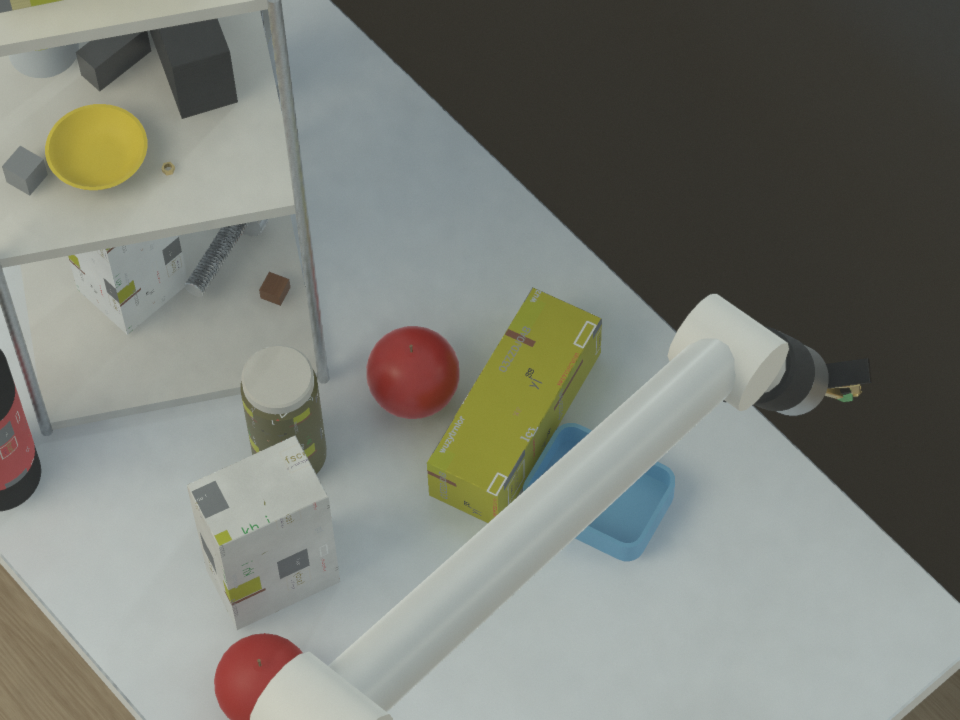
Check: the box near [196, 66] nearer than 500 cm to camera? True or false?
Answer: true
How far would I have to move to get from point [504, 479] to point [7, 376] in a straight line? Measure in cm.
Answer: around 43 cm
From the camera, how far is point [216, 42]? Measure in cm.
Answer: around 236 cm
